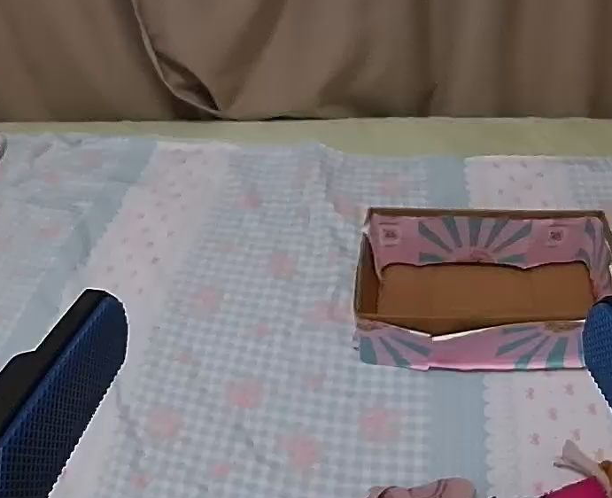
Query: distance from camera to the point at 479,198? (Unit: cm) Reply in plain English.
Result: It's about 80.9 centimetres away.
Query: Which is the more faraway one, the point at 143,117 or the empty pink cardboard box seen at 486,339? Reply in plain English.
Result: It would be the point at 143,117.
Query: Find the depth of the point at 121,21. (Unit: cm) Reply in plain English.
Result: It's roughly 96.0 centimetres from the lens.
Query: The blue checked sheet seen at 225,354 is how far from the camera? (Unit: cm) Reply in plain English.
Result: Close to 67.3 centimetres.
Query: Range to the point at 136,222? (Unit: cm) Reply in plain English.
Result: The camera is 86.1 centimetres from the point at 136,222.
